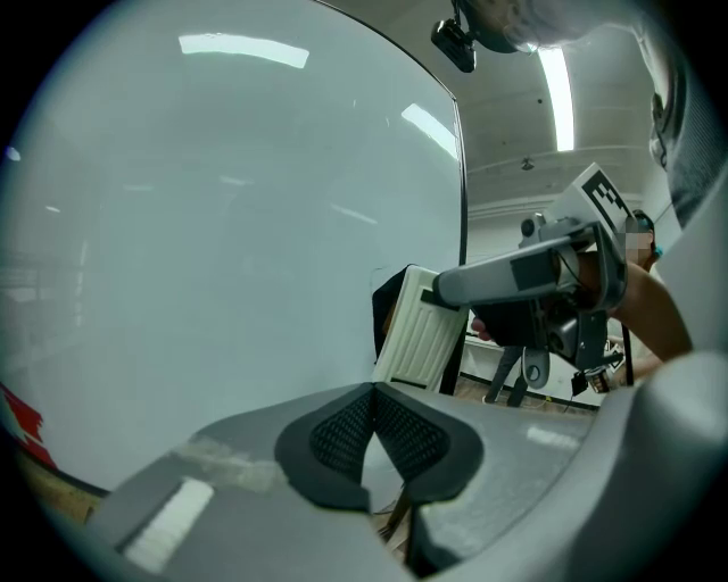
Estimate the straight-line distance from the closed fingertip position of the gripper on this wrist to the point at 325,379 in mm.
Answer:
78

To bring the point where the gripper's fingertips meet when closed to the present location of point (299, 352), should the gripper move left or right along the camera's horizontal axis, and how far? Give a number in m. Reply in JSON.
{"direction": "left", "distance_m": 0.068}

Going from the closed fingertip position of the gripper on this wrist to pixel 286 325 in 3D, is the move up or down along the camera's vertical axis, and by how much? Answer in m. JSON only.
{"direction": "up", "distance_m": 0.024}

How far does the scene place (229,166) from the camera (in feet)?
0.326

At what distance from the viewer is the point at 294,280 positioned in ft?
0.459

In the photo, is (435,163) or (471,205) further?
(471,205)

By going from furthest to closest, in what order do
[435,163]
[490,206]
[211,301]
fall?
[490,206]
[435,163]
[211,301]

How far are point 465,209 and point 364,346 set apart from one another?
0.323 m

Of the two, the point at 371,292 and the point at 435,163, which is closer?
the point at 371,292

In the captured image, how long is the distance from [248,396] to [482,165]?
343.0 cm

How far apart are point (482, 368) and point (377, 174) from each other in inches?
108.31

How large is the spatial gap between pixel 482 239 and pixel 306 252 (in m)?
3.234

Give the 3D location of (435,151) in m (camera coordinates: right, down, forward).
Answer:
(0.122, -0.248, 0.241)

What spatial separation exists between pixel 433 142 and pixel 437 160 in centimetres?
4.0

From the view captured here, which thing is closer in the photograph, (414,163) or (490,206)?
(414,163)

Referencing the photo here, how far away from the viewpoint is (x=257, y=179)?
4.50 inches

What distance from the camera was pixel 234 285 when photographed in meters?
0.114

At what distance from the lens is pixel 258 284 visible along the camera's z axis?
124 mm

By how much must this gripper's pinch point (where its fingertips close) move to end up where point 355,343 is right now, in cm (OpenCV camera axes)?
(-1.9, 0.2, 6.7)

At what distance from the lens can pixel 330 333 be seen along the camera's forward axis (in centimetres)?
16.1

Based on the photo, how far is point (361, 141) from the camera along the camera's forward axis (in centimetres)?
16.3

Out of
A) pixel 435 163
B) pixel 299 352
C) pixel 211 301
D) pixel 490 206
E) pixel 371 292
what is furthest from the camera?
pixel 490 206

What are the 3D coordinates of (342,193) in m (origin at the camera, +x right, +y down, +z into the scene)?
(-0.023, -0.099, 0.158)

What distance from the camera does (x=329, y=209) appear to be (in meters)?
0.152

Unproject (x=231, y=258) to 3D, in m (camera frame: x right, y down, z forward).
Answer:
(-0.103, -0.026, 0.111)

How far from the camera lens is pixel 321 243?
0.151 m

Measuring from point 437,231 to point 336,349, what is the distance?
22.1cm
